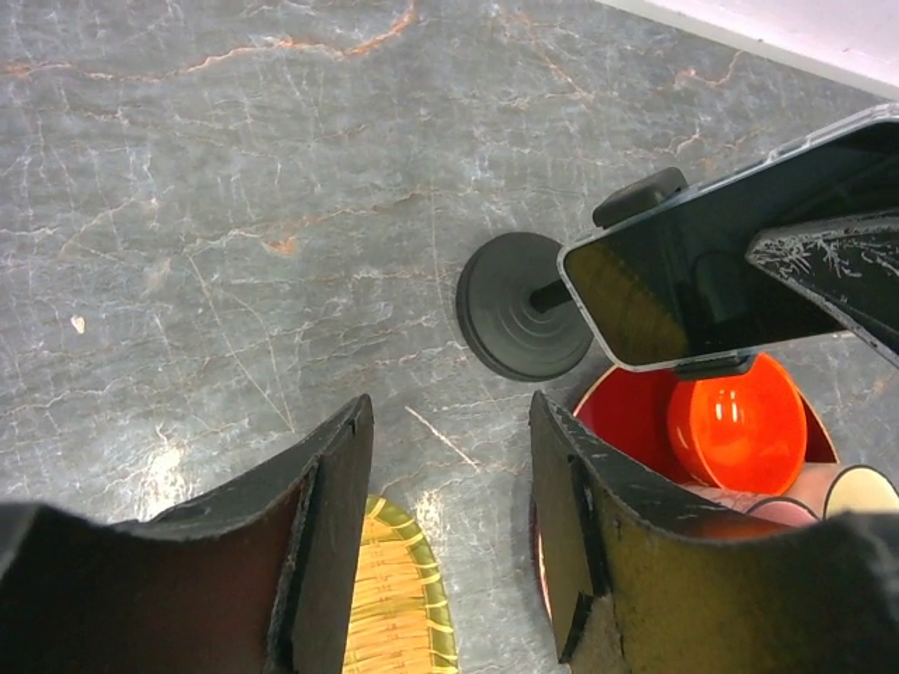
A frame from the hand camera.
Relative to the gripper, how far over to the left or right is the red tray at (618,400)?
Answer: Right: 12.8 cm.
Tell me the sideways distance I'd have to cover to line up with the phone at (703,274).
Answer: Right: 10.2 cm.
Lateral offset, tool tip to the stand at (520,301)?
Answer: Right: 4.8 cm.
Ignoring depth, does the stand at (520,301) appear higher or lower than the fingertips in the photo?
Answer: Higher.
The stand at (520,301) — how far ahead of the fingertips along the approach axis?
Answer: Approximately 19.5 cm.
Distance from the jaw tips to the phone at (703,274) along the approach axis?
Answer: Approximately 8.1 cm.
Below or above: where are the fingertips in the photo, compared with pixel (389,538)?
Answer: Above.
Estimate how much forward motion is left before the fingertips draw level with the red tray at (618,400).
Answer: Approximately 15.6 cm.
